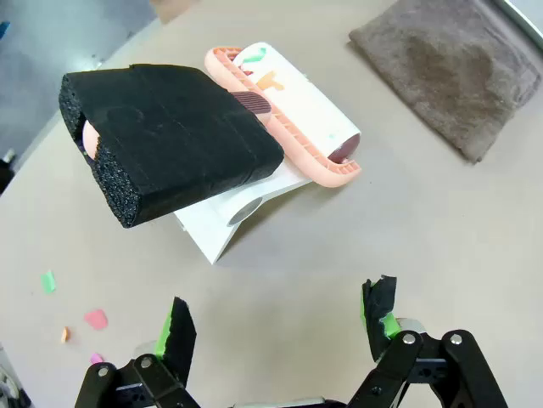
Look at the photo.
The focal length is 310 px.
The table located at (x=441, y=246): less than 10 cm from camera? Reply YES or NO. Don't guess: give N/A if it isn't shown.
=> NO
Distance of point (x=122, y=130) from the lens in cm? Tell me briefly.
=> 10.0 cm.
Which of these is closer to the viewer: point (x=484, y=206) or point (x=240, y=70)? Tell me briefly.
=> Point (x=240, y=70), by the look of it.
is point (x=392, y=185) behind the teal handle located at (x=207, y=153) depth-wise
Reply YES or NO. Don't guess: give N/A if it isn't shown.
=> N/A
